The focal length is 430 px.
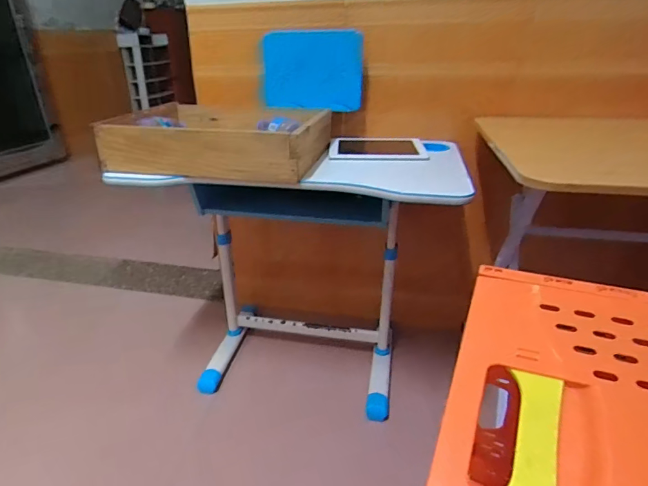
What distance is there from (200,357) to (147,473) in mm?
360

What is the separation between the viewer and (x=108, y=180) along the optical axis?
0.921 m

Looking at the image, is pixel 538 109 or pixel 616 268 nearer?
pixel 616 268

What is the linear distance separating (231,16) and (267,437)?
1190 millimetres

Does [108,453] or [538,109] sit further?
[538,109]

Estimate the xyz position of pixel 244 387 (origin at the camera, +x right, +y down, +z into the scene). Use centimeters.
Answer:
(-24.0, 43.0, 124.7)

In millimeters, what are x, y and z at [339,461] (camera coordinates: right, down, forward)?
(41, 592, 1137)

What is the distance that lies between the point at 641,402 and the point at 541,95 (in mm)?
1200

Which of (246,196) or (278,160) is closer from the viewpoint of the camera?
(278,160)

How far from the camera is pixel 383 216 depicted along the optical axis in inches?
38.88

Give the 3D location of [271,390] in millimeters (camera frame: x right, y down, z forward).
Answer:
(-159, 441, 1248)

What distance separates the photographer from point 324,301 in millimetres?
1763

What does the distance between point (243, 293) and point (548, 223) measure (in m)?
1.220

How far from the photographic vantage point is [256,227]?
5.863 feet

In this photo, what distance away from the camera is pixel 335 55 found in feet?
3.736

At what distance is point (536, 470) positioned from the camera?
12.85 inches

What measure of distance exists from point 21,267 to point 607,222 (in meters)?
2.306

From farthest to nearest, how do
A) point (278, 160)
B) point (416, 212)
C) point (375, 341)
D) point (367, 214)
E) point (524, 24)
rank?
point (416, 212)
point (375, 341)
point (524, 24)
point (367, 214)
point (278, 160)

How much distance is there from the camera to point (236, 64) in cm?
126.5

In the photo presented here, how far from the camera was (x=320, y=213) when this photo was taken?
103.9 centimetres

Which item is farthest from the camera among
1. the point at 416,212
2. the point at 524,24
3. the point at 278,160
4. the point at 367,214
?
the point at 416,212

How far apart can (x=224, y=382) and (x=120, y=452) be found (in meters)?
0.318

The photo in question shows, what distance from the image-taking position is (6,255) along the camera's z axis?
203.2 cm
